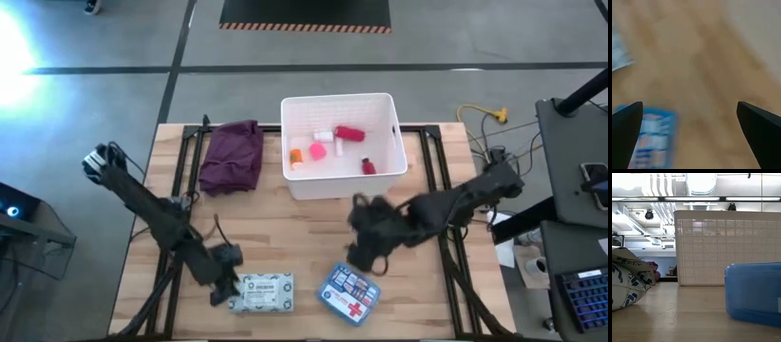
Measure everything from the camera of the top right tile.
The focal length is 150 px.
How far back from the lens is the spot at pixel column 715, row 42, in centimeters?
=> The depth is 38.2 cm.
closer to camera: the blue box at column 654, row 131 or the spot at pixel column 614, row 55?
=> Looks like the blue box at column 654, row 131.
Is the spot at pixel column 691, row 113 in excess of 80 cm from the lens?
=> No.
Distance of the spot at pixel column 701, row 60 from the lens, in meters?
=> That's 0.375 m.
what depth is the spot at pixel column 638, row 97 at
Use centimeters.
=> The spot at pixel column 638, row 97 sits about 35.9 cm away.
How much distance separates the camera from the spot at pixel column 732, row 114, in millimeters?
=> Close to 358 mm.
